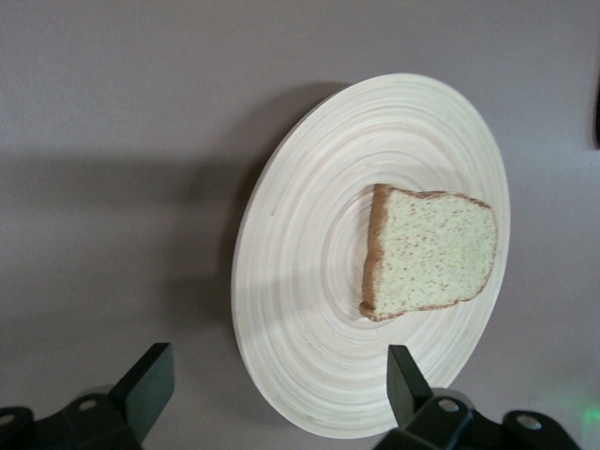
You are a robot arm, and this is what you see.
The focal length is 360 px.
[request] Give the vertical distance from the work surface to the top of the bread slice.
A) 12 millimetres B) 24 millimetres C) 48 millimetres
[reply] C
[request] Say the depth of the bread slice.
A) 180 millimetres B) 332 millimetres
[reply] B
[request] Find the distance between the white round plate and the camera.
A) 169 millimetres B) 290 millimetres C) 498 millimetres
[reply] B
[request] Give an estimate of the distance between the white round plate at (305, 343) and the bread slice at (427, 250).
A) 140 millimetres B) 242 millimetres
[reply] A
